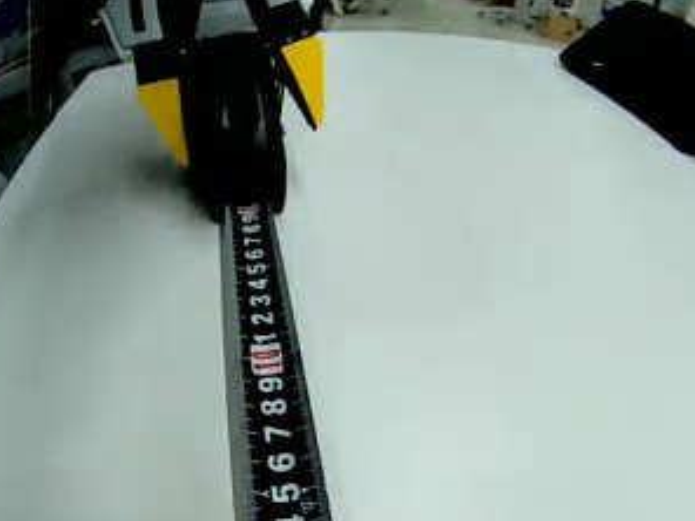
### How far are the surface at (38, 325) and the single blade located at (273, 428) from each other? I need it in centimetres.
13.0

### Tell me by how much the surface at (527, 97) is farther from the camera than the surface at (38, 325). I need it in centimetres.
21.3

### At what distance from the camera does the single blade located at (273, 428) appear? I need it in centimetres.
14.9

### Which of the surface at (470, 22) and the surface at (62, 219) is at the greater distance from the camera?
surface at (470, 22)

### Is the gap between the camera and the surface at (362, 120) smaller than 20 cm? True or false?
False.

